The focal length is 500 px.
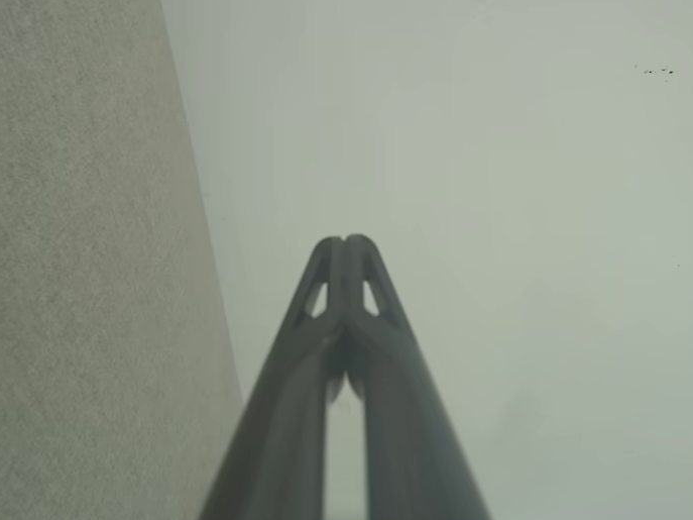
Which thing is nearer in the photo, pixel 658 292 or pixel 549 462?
pixel 658 292

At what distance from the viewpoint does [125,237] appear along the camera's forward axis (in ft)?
0.90

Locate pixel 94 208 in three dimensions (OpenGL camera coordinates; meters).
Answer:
(-0.123, 0.025, -0.242)

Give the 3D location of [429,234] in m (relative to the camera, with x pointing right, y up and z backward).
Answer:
(0.117, 0.036, -0.700)

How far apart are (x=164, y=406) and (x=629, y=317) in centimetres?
72.4

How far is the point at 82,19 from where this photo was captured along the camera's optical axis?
22.4 centimetres

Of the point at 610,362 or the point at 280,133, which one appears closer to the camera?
the point at 280,133

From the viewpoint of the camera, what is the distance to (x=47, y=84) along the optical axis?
204 mm

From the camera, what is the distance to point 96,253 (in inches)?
9.69

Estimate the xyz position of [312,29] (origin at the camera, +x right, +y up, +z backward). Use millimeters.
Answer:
(-39, 254, -528)

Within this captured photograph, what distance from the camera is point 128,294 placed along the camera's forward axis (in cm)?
28.1

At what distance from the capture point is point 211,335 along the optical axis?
42.2 cm

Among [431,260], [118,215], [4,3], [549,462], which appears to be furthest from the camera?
[549,462]

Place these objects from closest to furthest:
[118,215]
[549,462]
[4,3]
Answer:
[4,3] → [118,215] → [549,462]

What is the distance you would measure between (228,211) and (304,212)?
105mm

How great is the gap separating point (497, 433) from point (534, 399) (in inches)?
4.90

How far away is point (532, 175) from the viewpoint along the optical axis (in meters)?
0.63

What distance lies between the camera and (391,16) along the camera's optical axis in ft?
1.69

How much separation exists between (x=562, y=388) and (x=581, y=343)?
11.8 cm

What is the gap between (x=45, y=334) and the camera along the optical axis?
8.43 inches

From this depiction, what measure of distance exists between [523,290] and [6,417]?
693 mm

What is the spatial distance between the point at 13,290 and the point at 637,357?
2.988 feet
